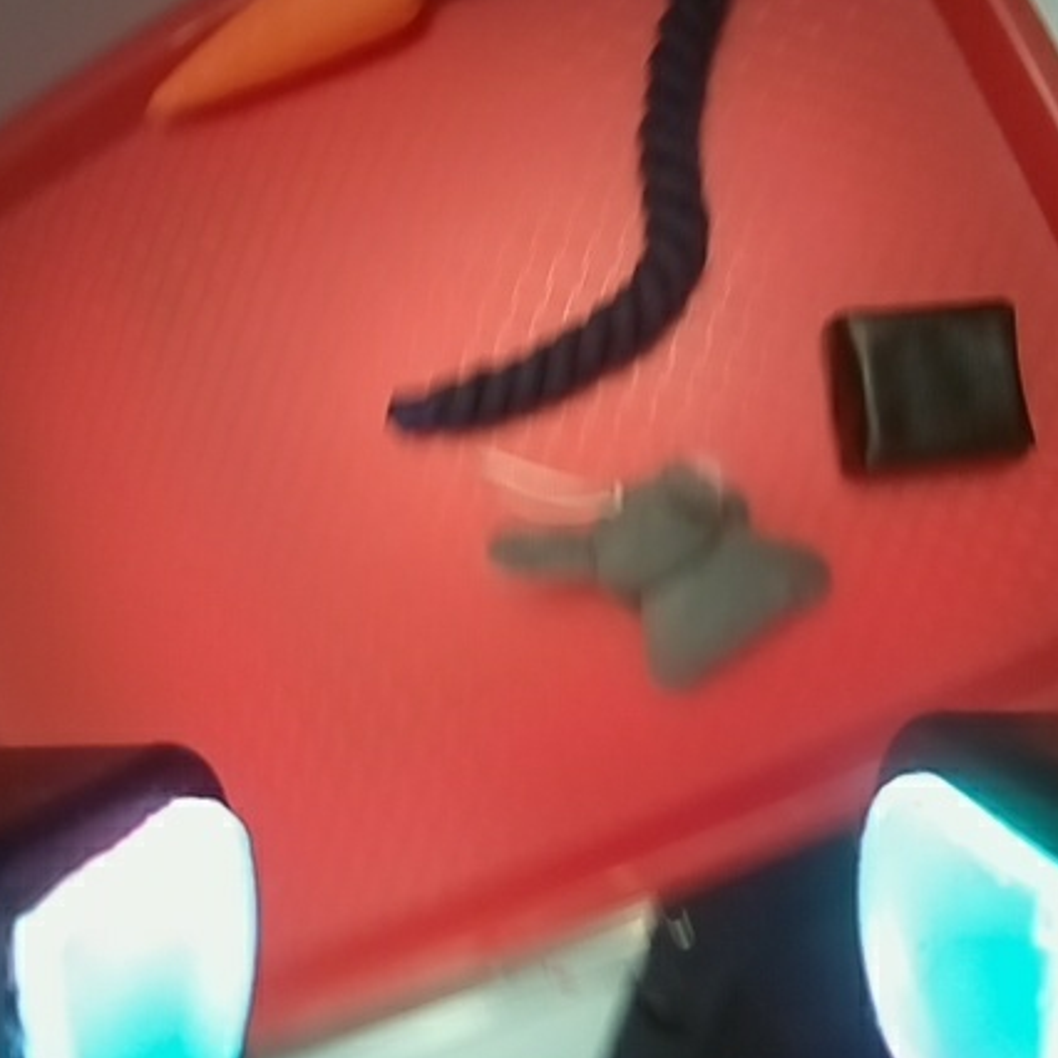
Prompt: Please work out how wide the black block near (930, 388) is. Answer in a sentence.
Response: The breadth of the black block near (930, 388) is about 5.0 cm.

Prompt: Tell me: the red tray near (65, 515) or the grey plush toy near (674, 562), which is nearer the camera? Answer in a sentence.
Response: From the camera's viewpoint, the closer of the red tray near (65, 515) and the grey plush toy near (674, 562) is the grey plush toy.

